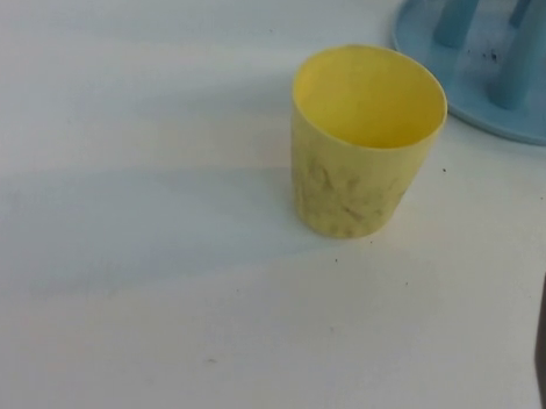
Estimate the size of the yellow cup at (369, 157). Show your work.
Physical span ≈ 10.5 cm
Opposite edges: (369, 47), (369, 234)
Apparent span = 234 − 47 = 187 px
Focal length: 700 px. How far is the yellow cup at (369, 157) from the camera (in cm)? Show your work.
Depth = focal length × physical span ÷ apparent span = 700 × 10.5 ÷ 187 = 39.3 cm
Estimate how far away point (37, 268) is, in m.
0.36
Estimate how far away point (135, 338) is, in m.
0.34
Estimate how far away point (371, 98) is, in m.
0.40
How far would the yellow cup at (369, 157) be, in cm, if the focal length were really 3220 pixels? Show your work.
Depth = focal length × physical span ÷ apparent span = 3220 × 10.5 ÷ 187 = 180.8 cm
